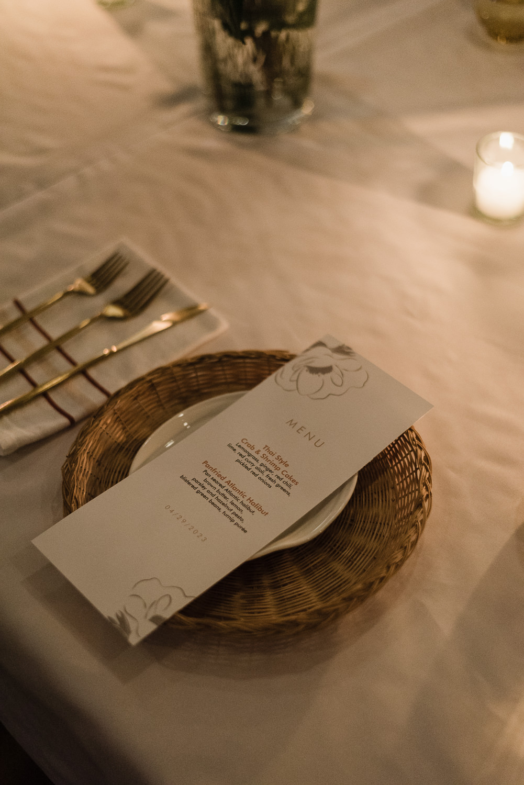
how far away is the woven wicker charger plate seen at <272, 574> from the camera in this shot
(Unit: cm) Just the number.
61.8
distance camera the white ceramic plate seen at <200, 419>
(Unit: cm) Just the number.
69.4
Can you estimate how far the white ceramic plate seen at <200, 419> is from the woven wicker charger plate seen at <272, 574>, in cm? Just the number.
14.1
